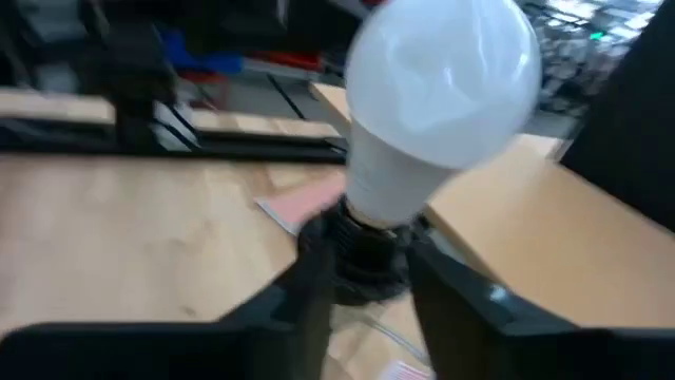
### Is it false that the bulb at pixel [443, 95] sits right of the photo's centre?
no

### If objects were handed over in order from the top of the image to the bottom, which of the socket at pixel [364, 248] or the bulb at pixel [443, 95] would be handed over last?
the socket

